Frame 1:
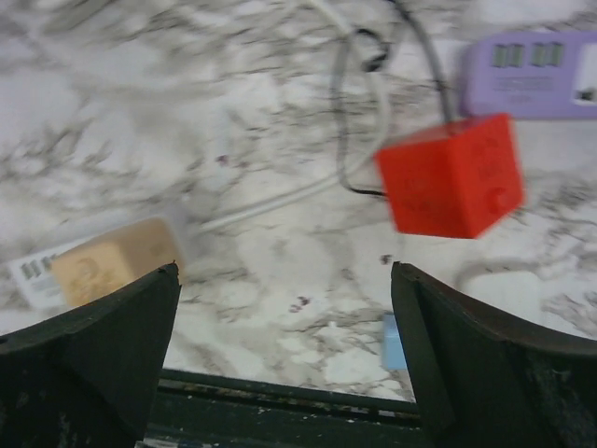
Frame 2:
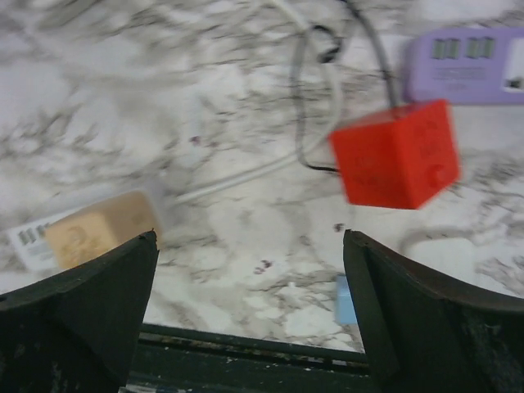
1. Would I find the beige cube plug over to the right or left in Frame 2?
left
